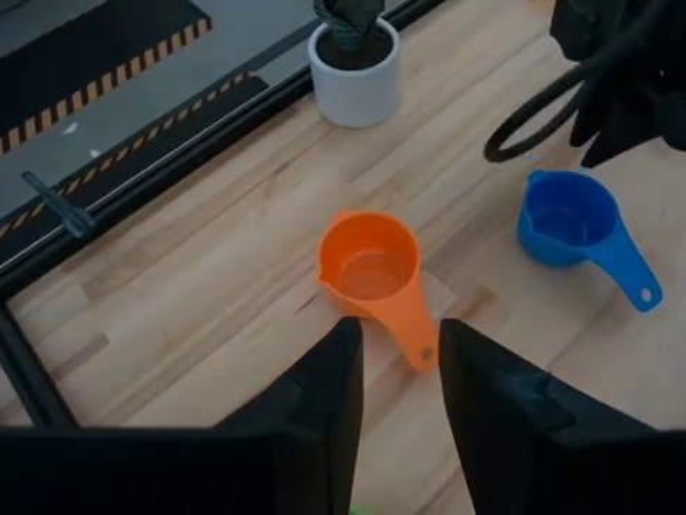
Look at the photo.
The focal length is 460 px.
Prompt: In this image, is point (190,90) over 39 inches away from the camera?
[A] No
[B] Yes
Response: B

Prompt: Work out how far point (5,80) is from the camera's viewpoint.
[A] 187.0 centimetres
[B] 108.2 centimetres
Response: A

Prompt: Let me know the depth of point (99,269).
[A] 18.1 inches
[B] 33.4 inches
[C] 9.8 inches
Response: A

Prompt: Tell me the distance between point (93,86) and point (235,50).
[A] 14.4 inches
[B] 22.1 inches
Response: B

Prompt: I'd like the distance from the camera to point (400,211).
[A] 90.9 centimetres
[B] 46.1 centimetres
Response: B

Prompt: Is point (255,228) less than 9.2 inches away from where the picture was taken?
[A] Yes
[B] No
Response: B

